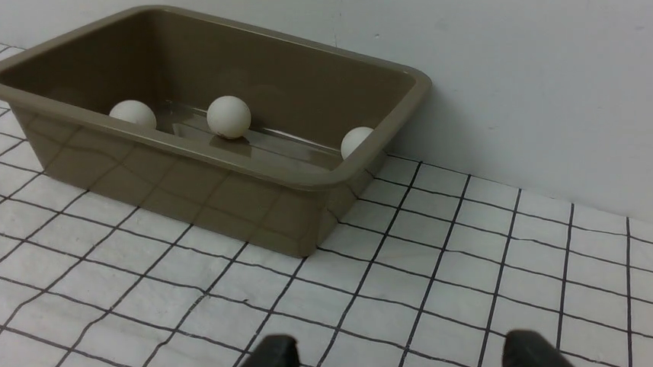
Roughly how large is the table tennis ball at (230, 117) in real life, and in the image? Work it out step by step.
Physical size ≈ 4.0 cm
Opposite edges: (206, 117), (251, 117)
Size in the image = 251 - 206 = 45 px
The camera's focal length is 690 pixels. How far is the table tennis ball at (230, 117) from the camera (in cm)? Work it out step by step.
Depth = focal length · physical size / size in the image = 690 · 4.0 / 45 = 61.3 cm
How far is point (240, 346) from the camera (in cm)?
44.4
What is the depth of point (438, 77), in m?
0.622
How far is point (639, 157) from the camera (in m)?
0.593
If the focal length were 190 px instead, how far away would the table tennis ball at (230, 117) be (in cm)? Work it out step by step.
Depth = focal length · physical size / size in the image = 190 · 4.0 / 45 = 16.9 cm
